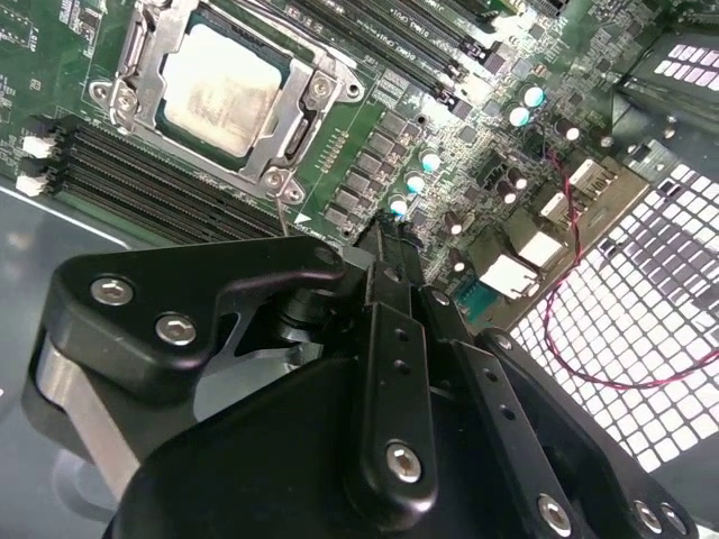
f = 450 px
The estimated depth of the spot at pixel [437, 359] from the camera is 103 mm.
The estimated depth of the cpu cover at [298, 118] from the camera is 190 mm.
Looking through the camera, the spot at pixel [607, 398] is about 151 mm away.
Of the spot at pixel [344, 354] and the spot at pixel [290, 107], the more remote from the camera is the spot at pixel [290, 107].
